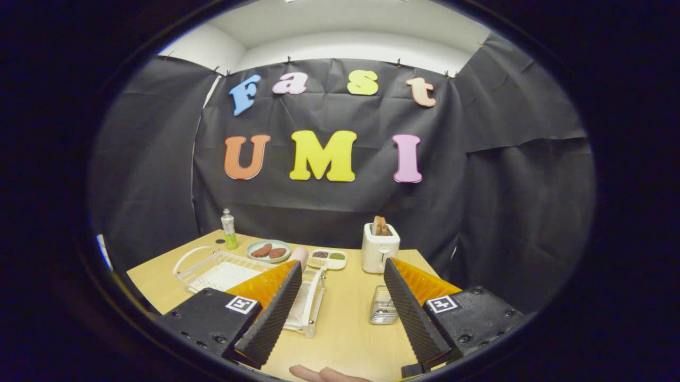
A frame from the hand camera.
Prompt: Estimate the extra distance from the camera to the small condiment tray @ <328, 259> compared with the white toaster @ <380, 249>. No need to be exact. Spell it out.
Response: ten centimetres

